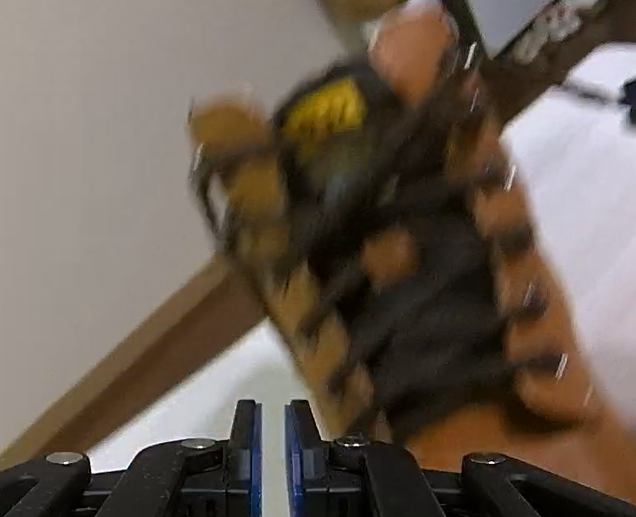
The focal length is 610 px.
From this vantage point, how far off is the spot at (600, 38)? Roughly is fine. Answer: 90 inches
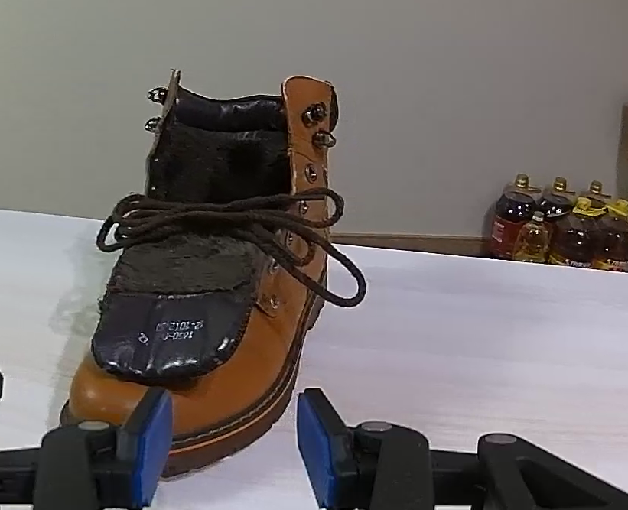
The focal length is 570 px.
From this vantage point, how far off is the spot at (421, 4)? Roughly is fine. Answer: 68 inches
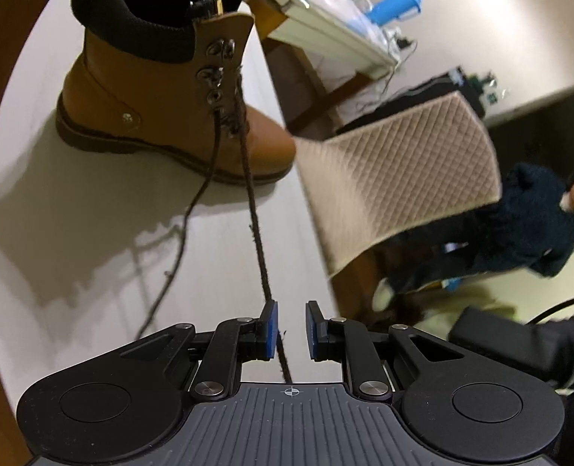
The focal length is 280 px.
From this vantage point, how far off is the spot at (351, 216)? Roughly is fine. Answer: 37 inches
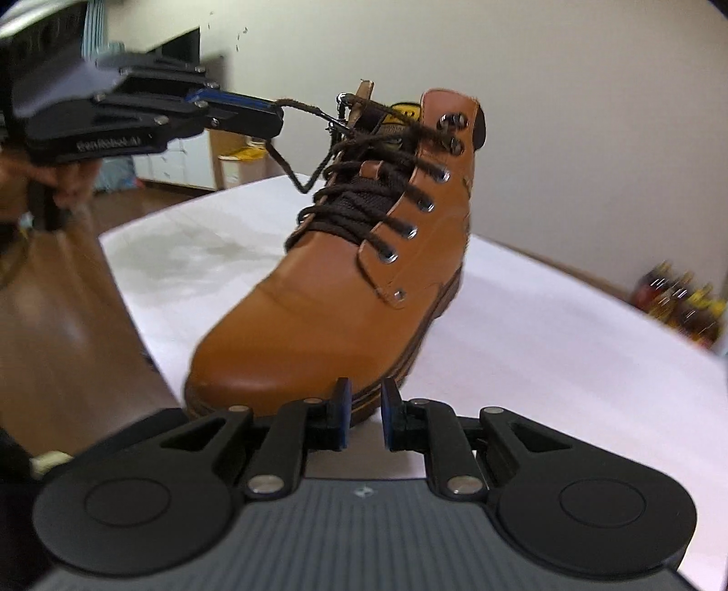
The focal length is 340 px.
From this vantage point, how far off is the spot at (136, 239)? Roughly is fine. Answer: 15 inches
